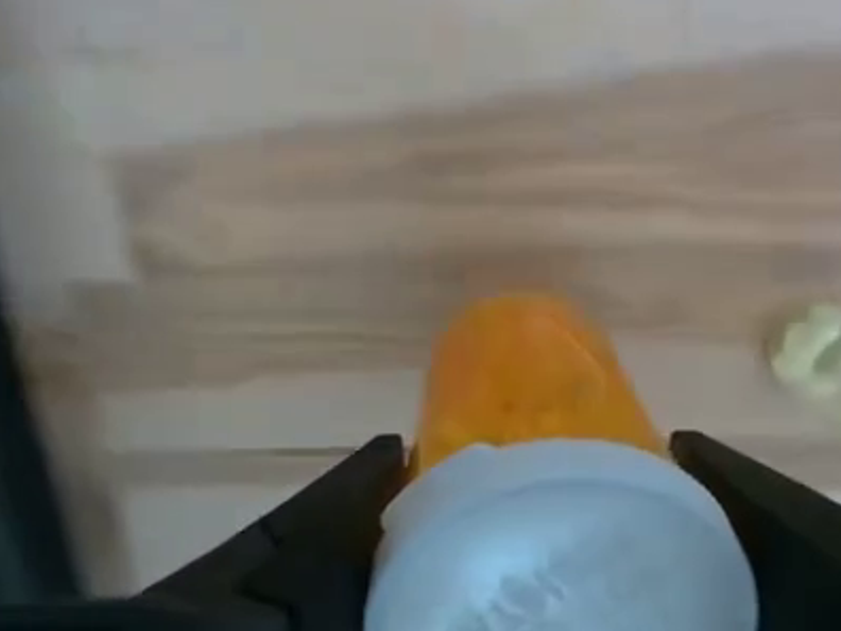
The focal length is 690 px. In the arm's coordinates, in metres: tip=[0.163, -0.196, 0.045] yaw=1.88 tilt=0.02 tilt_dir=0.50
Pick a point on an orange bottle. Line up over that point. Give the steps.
Orange bottle: pixel (534, 479)
Where the gripper would land: (535, 466)
Offset right in the image ≈ -0.004 m
Offset up in the image ≈ 0.021 m
Image right, in the arm's axes = (cos(yaw), sin(yaw)) = (cos(1.88), sin(1.88)) = (-0.304, 0.953)
Image up, in the arm's axes = (-sin(yaw), cos(yaw)) = (-0.953, -0.304)
Move = offset right · image right + offset up · image up = -0.004 · (-0.304, 0.953) + 0.021 · (-0.953, -0.304) = (-0.019, -0.010) m
Target = tip + move = (0.163, -0.196) + (-0.019, -0.010) = (0.144, -0.206) m
Length of the move = √((-0.019)² + (-0.010)²) = 0.021 m
Lined up before the move (within 0.02 m)? 0.021 ≥ 0.02, so no
